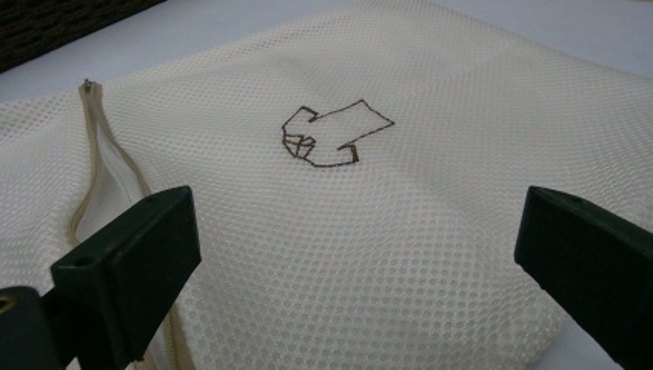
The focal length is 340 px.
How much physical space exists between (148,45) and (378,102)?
9.04 inches

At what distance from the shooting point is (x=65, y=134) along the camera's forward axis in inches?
8.34

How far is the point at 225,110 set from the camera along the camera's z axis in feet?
0.748

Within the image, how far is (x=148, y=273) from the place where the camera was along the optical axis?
0.069 m

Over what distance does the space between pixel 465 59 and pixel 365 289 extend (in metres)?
0.207

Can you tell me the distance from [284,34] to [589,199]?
0.849 feet

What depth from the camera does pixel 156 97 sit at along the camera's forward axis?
0.238 meters

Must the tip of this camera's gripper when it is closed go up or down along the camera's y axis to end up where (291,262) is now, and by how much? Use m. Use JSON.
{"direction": "down", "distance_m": 0.028}

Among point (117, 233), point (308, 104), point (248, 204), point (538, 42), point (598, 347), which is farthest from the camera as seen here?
point (538, 42)

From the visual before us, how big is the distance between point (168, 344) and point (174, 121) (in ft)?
0.488

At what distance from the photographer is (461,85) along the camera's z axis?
0.236m

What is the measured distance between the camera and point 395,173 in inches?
7.07

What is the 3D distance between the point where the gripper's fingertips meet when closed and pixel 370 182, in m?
0.066

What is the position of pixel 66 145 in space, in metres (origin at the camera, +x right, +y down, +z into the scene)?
(-0.159, -0.024, 0.204)

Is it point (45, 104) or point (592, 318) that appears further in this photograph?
point (45, 104)

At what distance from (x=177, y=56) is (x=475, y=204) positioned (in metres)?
0.268

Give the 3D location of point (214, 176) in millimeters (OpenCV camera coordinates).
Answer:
(-61, -5, 185)

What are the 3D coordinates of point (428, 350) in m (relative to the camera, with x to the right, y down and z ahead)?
(0.037, 0.060, 0.121)

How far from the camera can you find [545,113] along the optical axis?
0.215 metres

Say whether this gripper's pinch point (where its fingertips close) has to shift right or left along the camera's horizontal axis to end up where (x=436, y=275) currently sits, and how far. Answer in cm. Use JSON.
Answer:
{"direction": "right", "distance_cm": 3.6}

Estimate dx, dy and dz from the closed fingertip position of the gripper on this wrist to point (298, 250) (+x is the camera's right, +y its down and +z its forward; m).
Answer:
(-0.021, 0.023, 0.039)

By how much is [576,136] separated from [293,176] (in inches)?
6.75

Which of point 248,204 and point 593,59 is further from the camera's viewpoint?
point 593,59

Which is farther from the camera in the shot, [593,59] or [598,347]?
[593,59]

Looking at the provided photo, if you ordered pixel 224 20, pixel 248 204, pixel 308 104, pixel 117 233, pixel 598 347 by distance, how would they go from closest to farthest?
1. pixel 117 233
2. pixel 598 347
3. pixel 248 204
4. pixel 308 104
5. pixel 224 20

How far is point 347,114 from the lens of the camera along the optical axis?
218 millimetres

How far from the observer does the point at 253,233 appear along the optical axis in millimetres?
159
